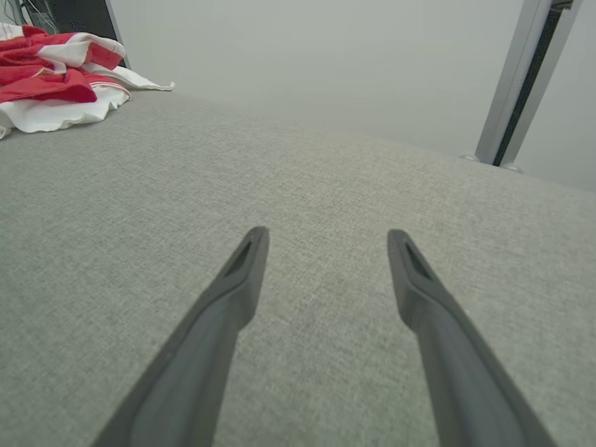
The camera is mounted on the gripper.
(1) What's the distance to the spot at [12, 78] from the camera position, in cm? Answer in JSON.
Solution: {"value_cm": 33.0}
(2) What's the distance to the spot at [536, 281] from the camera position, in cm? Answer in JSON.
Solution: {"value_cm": 13.3}
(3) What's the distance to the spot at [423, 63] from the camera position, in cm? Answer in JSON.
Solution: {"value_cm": 46.6}
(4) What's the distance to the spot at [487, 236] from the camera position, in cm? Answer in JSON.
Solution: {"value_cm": 15.9}
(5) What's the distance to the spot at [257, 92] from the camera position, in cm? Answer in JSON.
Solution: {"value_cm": 70.9}
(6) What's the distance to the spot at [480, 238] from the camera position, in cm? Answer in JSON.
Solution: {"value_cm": 15.8}
